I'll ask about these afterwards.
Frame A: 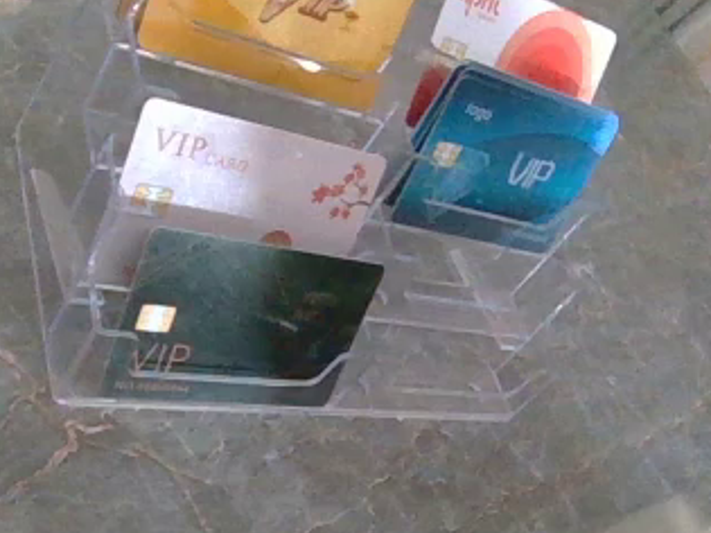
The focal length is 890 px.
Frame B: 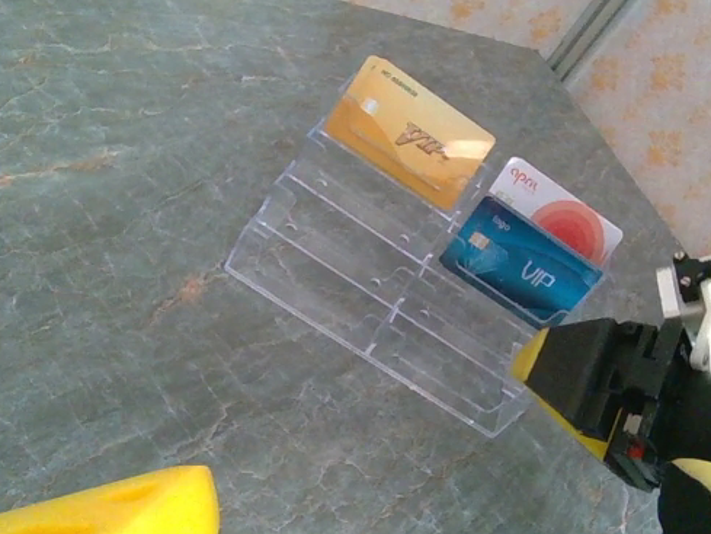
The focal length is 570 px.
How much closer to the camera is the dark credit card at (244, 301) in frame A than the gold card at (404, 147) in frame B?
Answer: 3.4 inches
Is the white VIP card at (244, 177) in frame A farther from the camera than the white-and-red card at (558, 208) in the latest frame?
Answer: No
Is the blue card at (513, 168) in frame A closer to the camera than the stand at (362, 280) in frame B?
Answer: Yes
